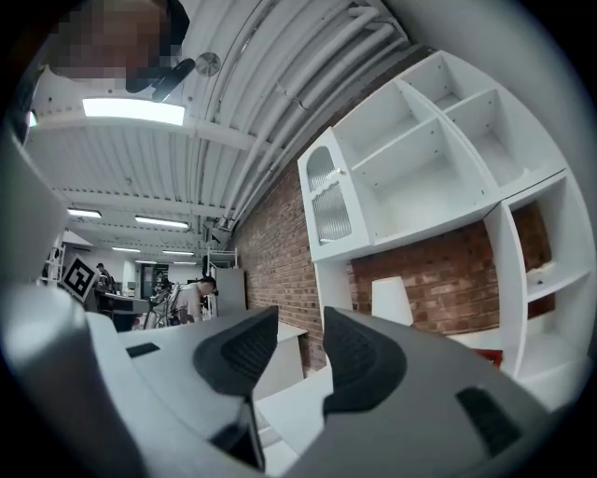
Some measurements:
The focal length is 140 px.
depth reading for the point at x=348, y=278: 2.8 feet
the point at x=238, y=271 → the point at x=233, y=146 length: 6.6 feet
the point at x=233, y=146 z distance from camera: 4.7 feet
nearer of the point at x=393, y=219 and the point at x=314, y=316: The point at x=393, y=219
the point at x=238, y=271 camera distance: 7.9 feet
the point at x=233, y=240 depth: 12.0 feet
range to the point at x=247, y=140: 4.8 feet
